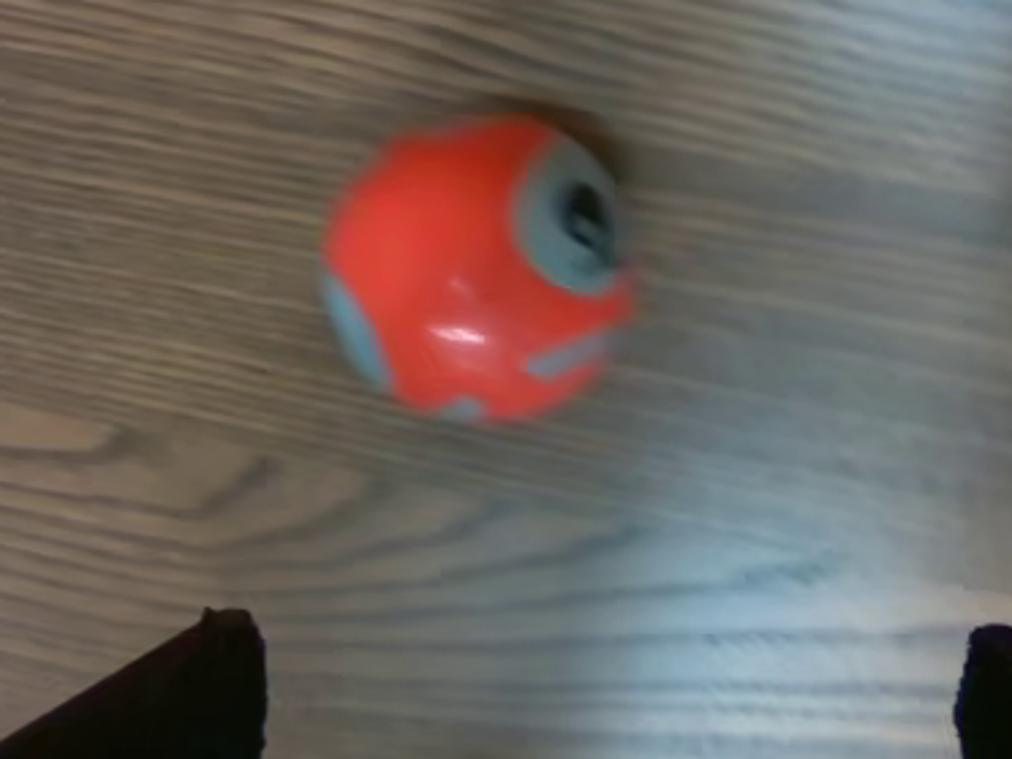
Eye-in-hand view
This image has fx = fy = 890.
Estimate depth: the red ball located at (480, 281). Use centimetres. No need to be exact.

14 cm

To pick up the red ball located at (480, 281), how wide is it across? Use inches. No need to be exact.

2 in

